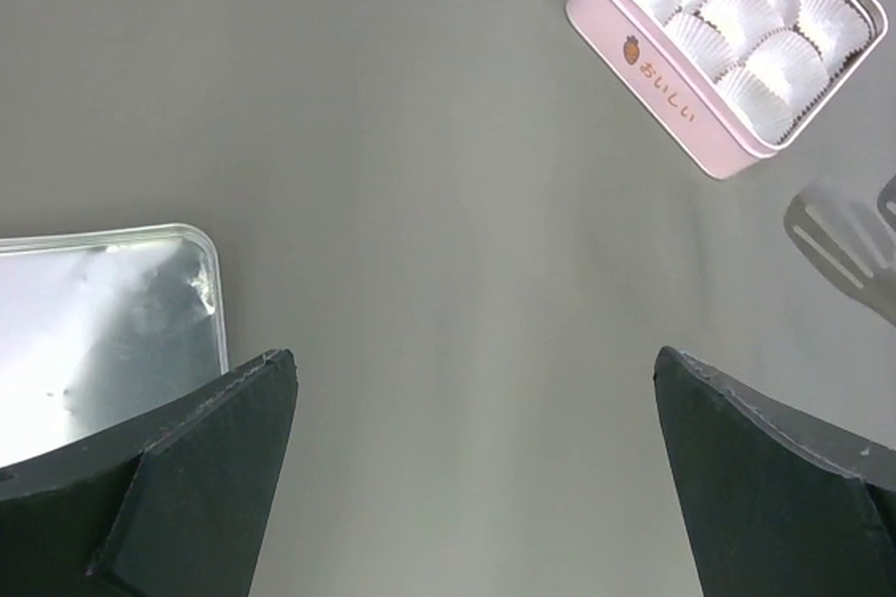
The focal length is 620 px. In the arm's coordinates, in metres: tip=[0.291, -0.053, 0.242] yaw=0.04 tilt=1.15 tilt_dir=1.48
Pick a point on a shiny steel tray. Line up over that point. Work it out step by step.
Shiny steel tray: at (88, 330)
Where the gripper would land: (363, 415)
Gap right in the image ≈ -0.148 m
Gap up in the image ≈ 0.041 m
Image right, in the arm's axes = (cos(yaw), sin(yaw)) = (cos(0.04), sin(0.04)) = (0.999, 0.040)
Image up, in the arm's axes = (-sin(yaw), cos(yaw)) = (-0.040, 0.999)
Move = gap right · image right + gap up · image up = -0.148 · (0.999, 0.040) + 0.041 · (-0.040, 0.999) = (-0.149, 0.035) m
New position = tip + move = (0.291, -0.053) + (-0.149, 0.035) = (0.142, -0.018) m
Length of the move = √((-0.149)² + 0.035²) = 0.153 m
Lined up to begin with (within 0.02 m)? 0.153 ≥ 0.02, so no
